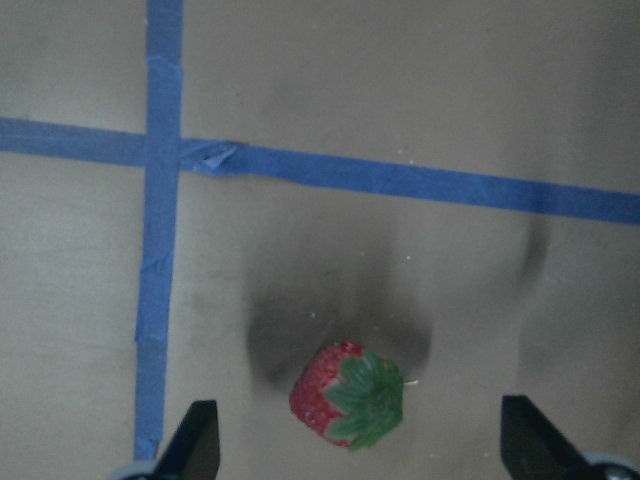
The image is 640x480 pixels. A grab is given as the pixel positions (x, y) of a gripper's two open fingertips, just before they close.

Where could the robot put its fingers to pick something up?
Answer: [[280, 298], [422, 438]]

